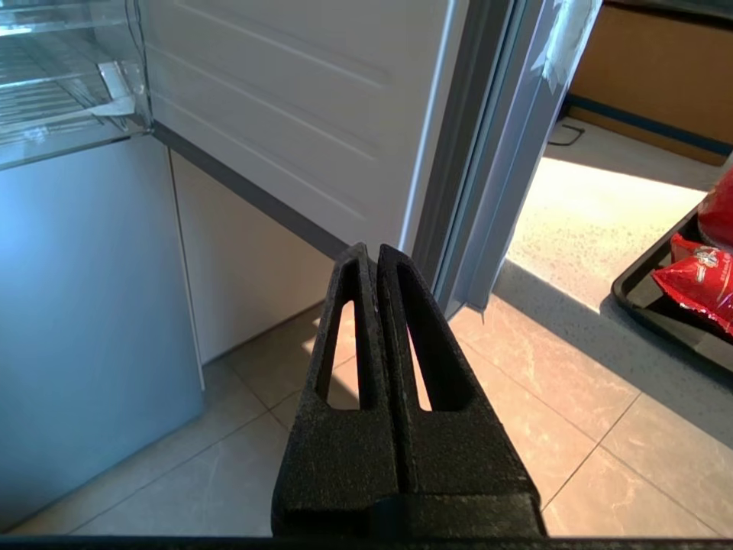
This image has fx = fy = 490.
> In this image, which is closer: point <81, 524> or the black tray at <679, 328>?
black tray at <679, 328>
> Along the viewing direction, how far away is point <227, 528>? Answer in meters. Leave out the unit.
1.026
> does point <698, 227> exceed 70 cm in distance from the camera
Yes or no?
no
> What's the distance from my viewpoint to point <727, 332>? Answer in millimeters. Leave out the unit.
370
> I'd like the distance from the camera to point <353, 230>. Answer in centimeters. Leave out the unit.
46.7
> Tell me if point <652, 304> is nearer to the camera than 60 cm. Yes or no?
yes
